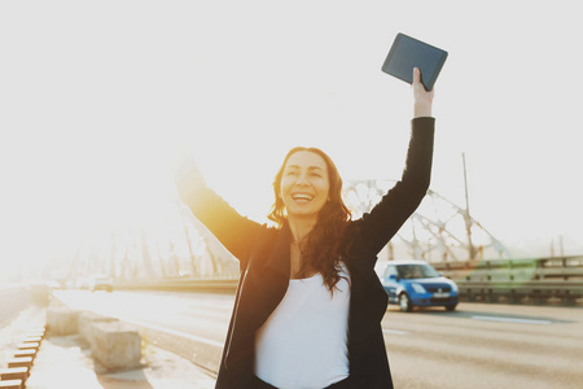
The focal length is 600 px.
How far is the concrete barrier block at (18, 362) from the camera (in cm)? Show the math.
Endpoints: (7, 362), (33, 362)
Physical span ≈ 28.0 cm
Span in pixels = 33 − 7 = 26 px
Distance = focal length × physical span / span in pixels = 600 × 28.0 / 26 = 646.2 cm
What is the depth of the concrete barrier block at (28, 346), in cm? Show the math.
Endpoints: (18, 347), (39, 345)
Physical span ≈ 29.8 cm
Span in pixels = √((39 − 18)² + (347 − 345)²) = 21 px
Distance = focal length × physical span / span in pixels = 600 × 29.8 / 21 = 851.4 cm
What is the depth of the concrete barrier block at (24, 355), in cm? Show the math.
Endpoints: (14, 353), (36, 355)
Physical span ≈ 26.9 cm
Span in pixels = √((36 − 14)² + (355 − 353)²) = 22 px
Distance = focal length × physical span / span in pixels = 600 × 26.9 / 22 = 733.6 cm
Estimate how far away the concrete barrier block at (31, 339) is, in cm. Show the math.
Endpoints: (23, 339), (42, 338)
Physical span ≈ 28.2 cm
Span in pixels = √((42 − 23)² + (339 − 338)²) = 19 px
Distance = focal length × physical span / span in pixels = 600 × 28.2 / 19 = 890.5 cm
